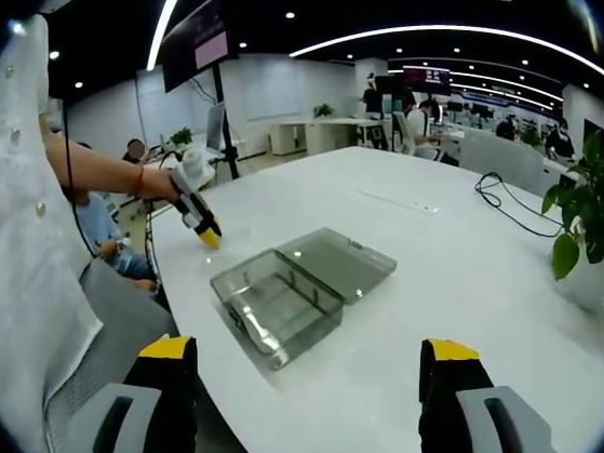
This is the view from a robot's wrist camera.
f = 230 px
<question>How much distance lies between the point at (246,281) and the point at (428,131), point to point? [mm]</question>
<answer>Looks like 2245 mm.</answer>
<question>How much distance lies between the point at (279,78) and the point at (196,278), point to point? [mm]</question>
<answer>Looks like 5889 mm.</answer>
<question>How much distance lies between the point at (471,380) and the point at (176,262), point to point? [mm]</question>
<answer>Looks like 516 mm.</answer>
<question>Find the depth of the point at (388,195). [mm]</question>
<answer>That's 629 mm.</answer>
<question>please estimate depth for the point at (471,380)
[mm]</question>
<answer>That's 58 mm.</answer>
<question>Please verify whether the lens is less than 200 mm from the point at (196,278). Yes or no?</question>
<answer>no</answer>
<question>Less than 10000 mm from the camera: is that where the point at (279,78) is? Yes or no?</question>
<answer>yes</answer>
<question>Please tell me the depth of the point at (176,262) as seen from the camera. [mm]</question>
<answer>442 mm, roughly.</answer>
